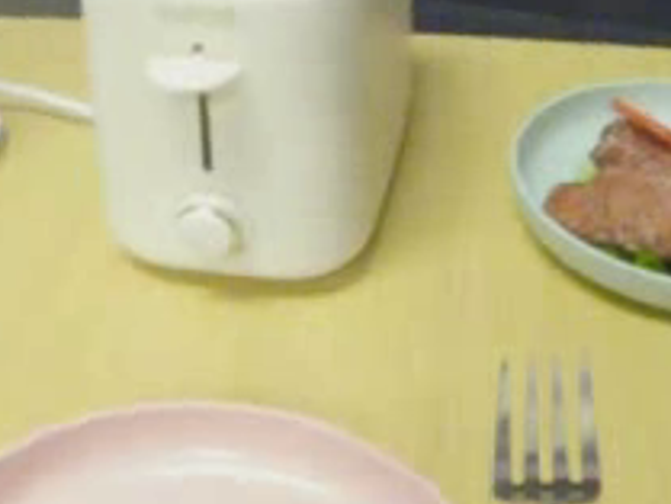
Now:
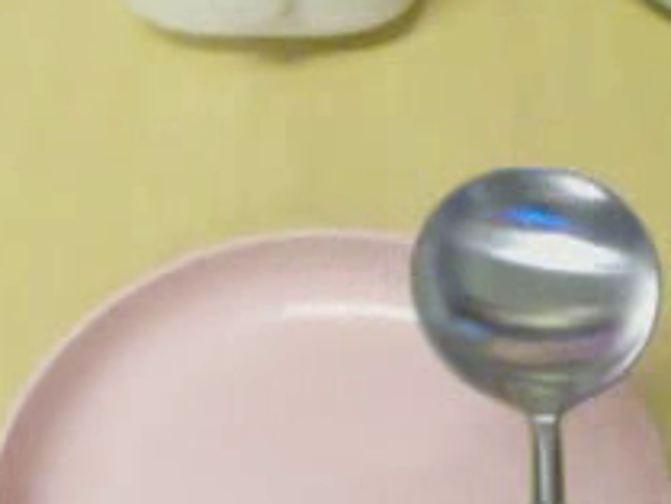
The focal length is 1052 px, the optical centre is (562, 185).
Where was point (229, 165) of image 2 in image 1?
[170, 375]
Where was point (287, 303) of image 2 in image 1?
[197, 462]
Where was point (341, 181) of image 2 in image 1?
[265, 397]
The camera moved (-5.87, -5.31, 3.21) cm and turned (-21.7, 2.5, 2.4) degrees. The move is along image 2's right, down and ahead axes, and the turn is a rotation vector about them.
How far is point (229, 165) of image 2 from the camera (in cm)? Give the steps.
In image 1: (170, 375)
Lens distortion: too large to triangulate
Estimated depth ~ 39.3 cm
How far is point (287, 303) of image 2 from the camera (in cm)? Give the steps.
In image 1: (197, 462)
Lens distortion: too large to triangulate
Estimated depth ~ 34.2 cm
